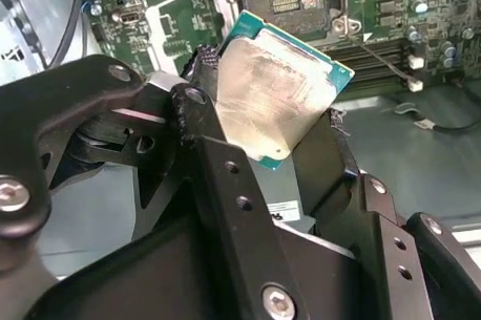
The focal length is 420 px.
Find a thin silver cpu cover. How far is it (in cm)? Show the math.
Position in the image: (276, 83)
Edge pixels: (219, 66), (314, 121)
Size in pixels = sqrt((314 - 219)^2 + (121 - 66)^2) = 110 px
Real size: about 3.8 cm
Distance = focal length * real size / size in pixels = 420 * 3.8 / 110 = 14.5 cm
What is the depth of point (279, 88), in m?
0.142
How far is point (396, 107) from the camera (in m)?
0.322
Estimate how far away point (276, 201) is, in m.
0.269
